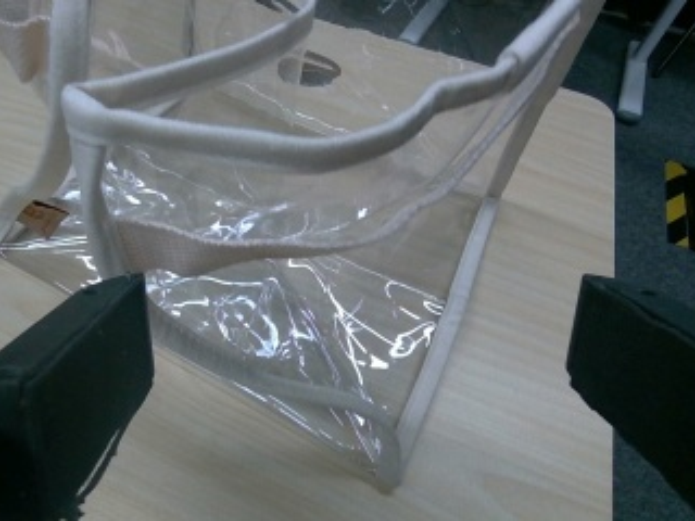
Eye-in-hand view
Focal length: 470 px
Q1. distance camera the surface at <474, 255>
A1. 291 mm.

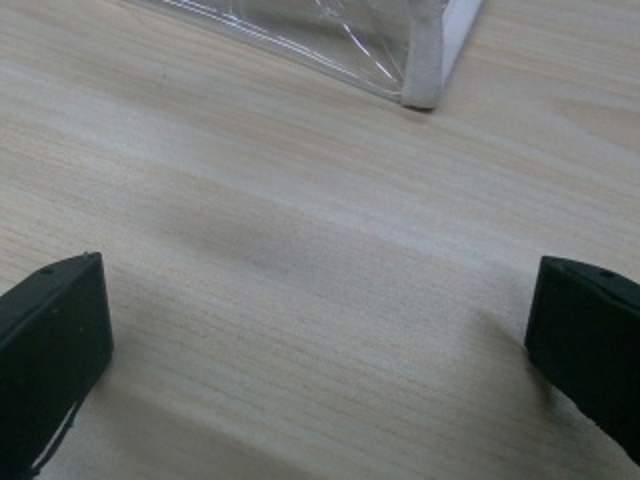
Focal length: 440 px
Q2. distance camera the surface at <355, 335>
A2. 100 mm.

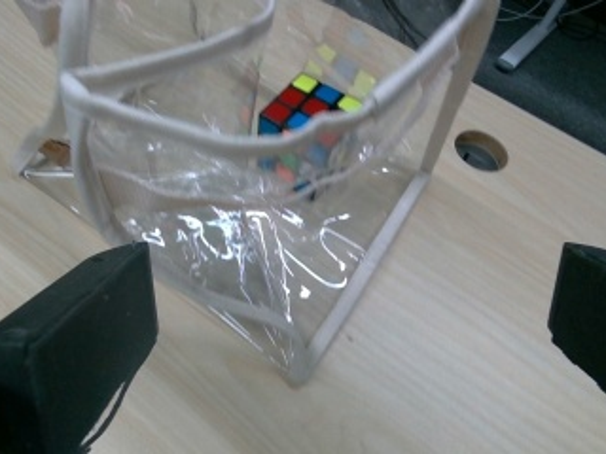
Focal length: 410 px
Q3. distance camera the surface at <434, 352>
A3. 260 mm.

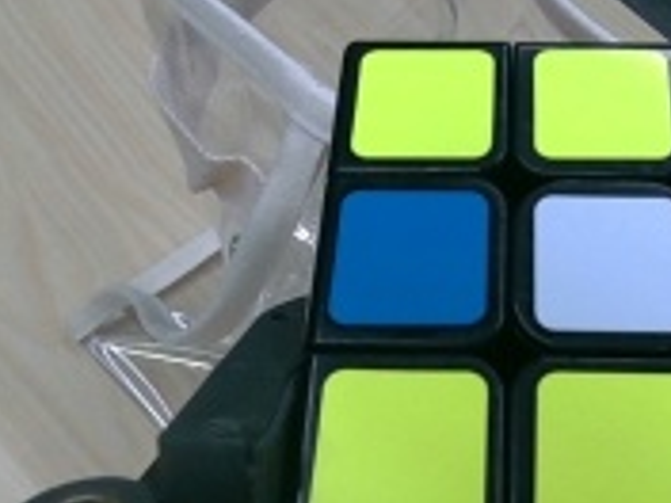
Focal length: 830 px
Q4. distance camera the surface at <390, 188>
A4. 80 mm.

